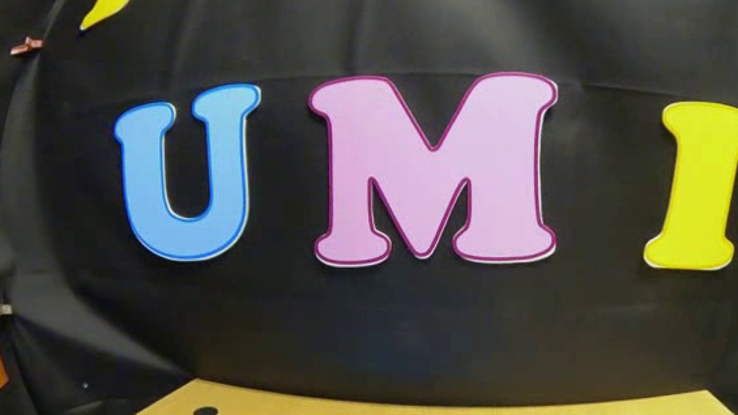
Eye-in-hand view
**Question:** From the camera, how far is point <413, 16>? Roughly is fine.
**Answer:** 606 mm

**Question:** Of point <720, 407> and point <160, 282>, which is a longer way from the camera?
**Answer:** point <160, 282>

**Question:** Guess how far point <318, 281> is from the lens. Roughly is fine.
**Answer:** 675 mm

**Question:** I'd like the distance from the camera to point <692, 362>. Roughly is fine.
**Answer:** 509 mm

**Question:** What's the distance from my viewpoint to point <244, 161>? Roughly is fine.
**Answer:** 673 mm

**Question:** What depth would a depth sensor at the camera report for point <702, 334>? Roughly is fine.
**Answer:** 500 mm

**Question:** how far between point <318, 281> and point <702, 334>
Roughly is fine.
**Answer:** 659 mm

